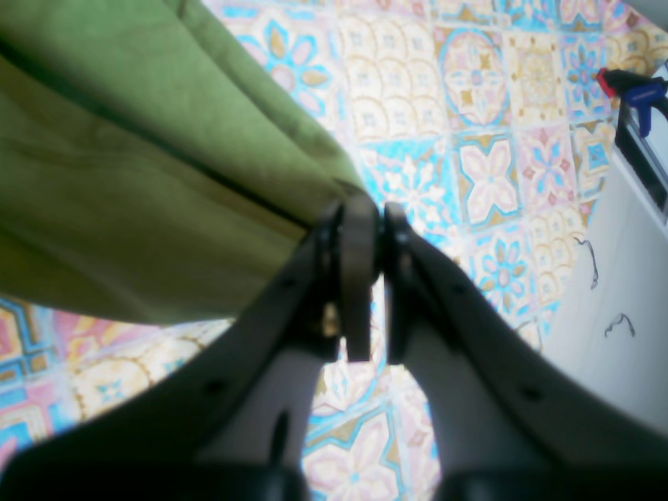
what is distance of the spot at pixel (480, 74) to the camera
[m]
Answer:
Close to 0.319 m.
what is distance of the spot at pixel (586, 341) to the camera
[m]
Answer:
Close to 0.390 m.
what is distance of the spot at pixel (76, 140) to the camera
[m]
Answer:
Close to 0.172 m.
